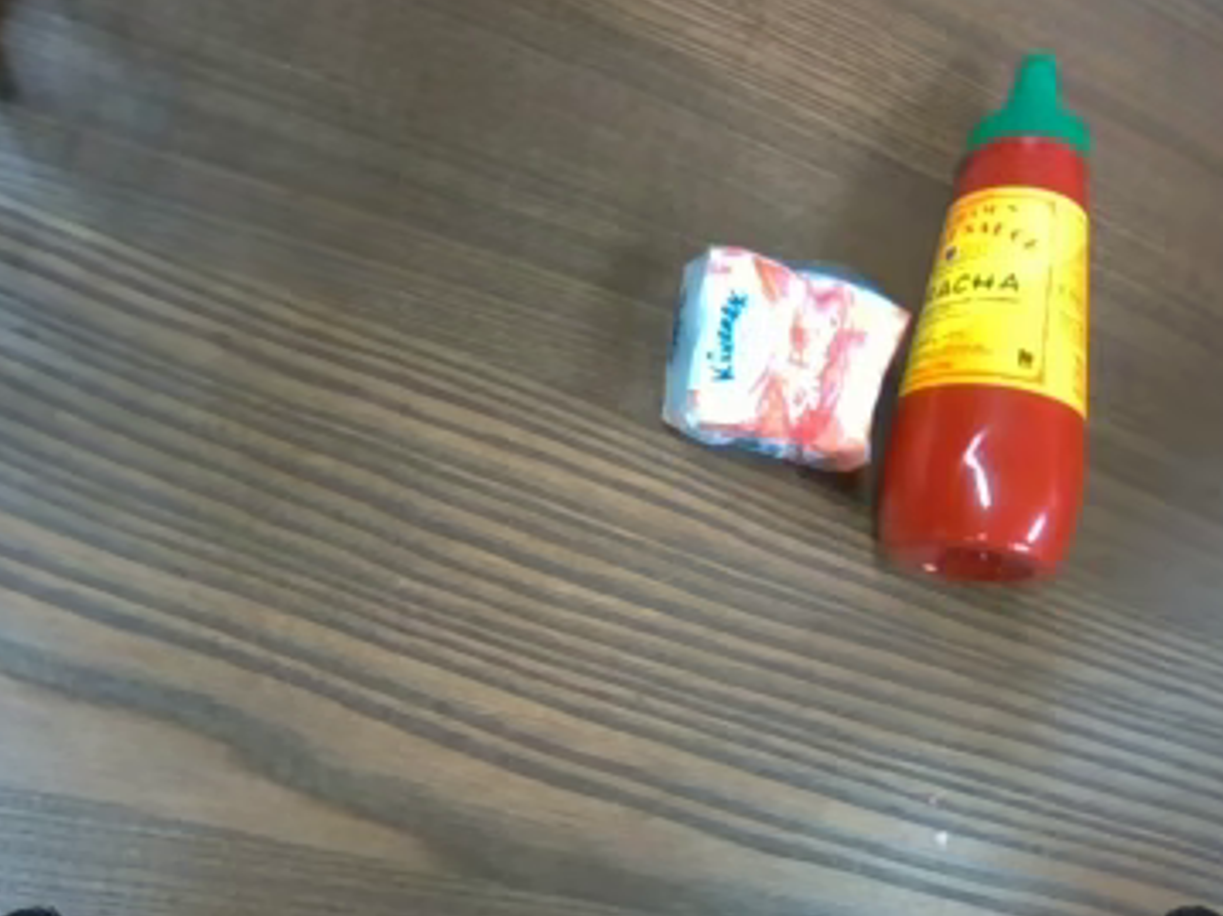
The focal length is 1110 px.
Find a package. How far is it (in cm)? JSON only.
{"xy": [790, 333], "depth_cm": 33.5}
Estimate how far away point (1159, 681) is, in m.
0.417
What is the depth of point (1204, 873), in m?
0.423
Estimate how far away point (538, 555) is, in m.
0.341
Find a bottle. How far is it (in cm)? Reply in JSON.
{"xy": [978, 493], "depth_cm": 33.5}
